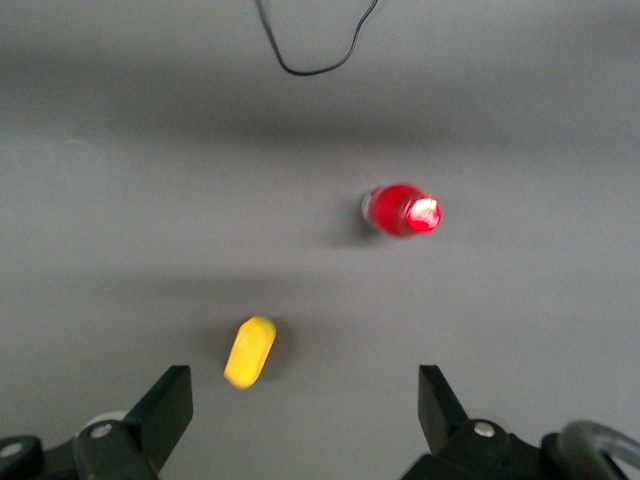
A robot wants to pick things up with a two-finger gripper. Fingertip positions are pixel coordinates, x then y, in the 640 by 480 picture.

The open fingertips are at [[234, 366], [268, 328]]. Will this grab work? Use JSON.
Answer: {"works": false, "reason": "too_narrow"}

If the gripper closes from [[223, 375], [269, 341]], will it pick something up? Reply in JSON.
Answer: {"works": false, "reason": "finger_hits_object"}

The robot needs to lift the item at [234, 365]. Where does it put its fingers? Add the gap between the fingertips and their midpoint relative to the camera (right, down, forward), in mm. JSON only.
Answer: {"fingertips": [[227, 336], [275, 358]], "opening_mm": 62, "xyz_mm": [-86, 127, 456]}

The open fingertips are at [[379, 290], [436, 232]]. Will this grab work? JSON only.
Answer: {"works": false, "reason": "slips"}

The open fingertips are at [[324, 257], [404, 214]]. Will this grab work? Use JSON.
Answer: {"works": false, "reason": "finger_hits_object"}

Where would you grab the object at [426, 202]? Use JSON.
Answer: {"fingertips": [[369, 243], [447, 180]]}

